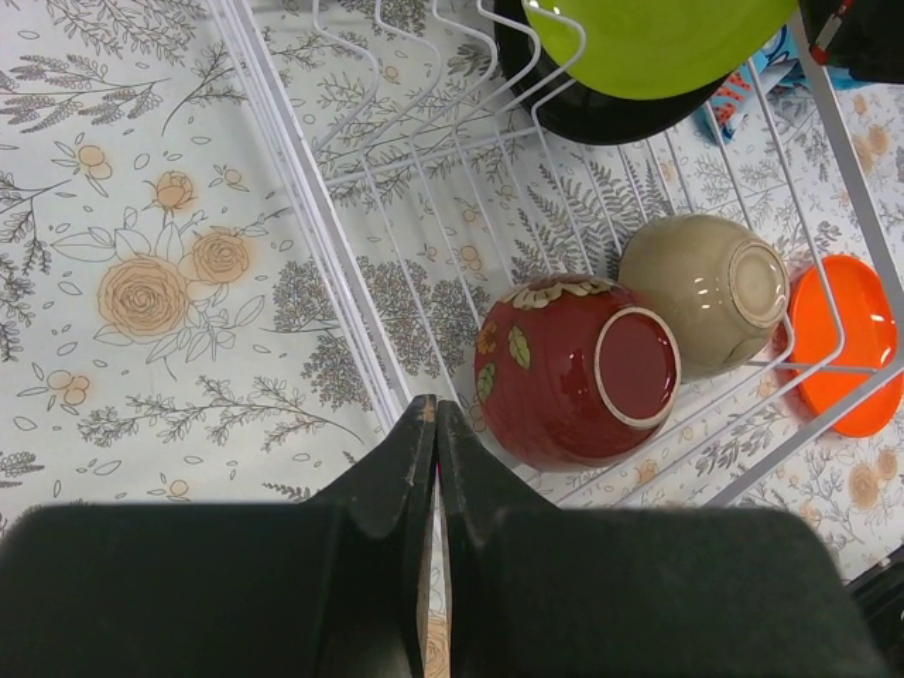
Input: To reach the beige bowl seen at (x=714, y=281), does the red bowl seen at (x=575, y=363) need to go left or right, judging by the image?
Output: right
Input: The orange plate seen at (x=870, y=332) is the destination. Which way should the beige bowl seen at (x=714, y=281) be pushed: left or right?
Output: right
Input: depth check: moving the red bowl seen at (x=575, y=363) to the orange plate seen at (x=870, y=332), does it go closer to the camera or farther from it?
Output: farther
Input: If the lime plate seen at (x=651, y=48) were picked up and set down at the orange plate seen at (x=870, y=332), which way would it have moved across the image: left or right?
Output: right
